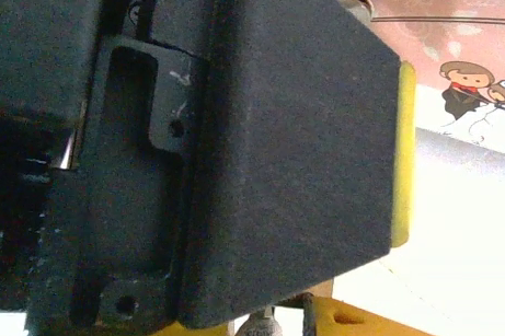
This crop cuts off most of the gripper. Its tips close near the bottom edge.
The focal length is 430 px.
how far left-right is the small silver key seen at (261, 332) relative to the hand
0.2 centimetres to the left
